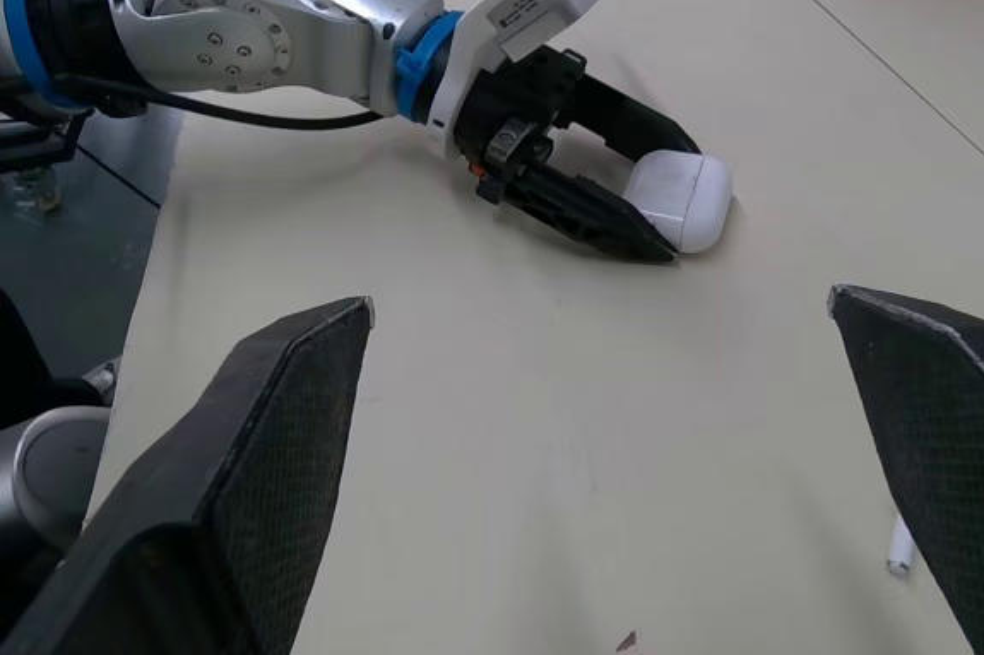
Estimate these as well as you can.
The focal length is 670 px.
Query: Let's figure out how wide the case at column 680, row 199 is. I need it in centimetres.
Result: 5.2 centimetres
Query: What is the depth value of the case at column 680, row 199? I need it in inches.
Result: 11.6 inches
